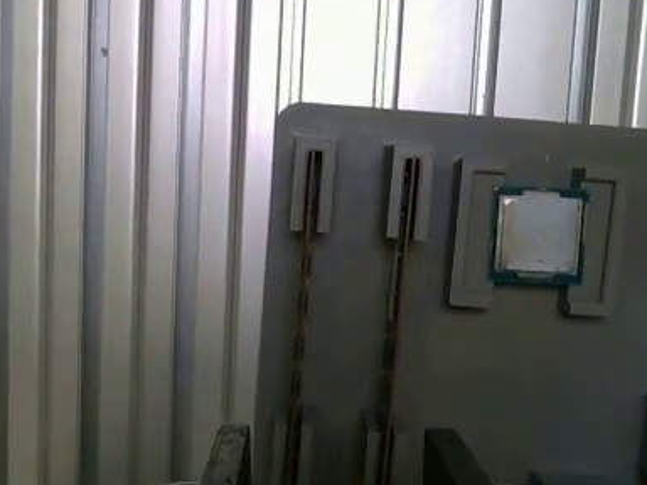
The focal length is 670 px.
Seen from the camera, the point at (34,305) lies at a depth of 275mm.
Seen from the camera, the gray holder at (526,393) lies at a depth of 277mm.
Seen from the camera, the counter at (5,165) lies at a depth of 270mm.
Seen from the camera, the point at (619,423) lies at a depth of 280mm.
Seen from the camera, the point at (614,130) lies at a depth of 269mm.
Seen from the camera, the point at (189,341) lies at a depth of 279mm.
